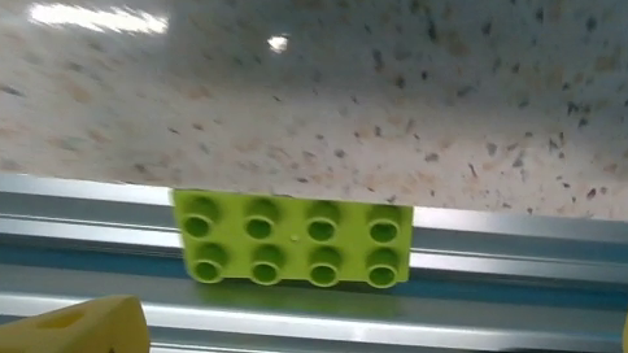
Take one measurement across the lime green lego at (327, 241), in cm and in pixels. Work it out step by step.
True span ≈ 6.0 cm
Edges: (181, 235), (408, 245)
Span in pixels = √((408 − 181)² + (245 − 235)²) = 227 px
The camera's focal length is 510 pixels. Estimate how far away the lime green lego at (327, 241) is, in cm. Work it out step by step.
Distance = focal length × true span ÷ span in pixels = 510 × 6.0 ÷ 227 = 13.5 cm
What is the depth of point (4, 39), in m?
0.100
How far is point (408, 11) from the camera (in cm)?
9.7
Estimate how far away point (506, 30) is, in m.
0.099
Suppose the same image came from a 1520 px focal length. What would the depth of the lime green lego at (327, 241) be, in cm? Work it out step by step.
Distance = focal length × true span ÷ span in pixels = 1520 × 6.0 ÷ 227 = 40.2 cm
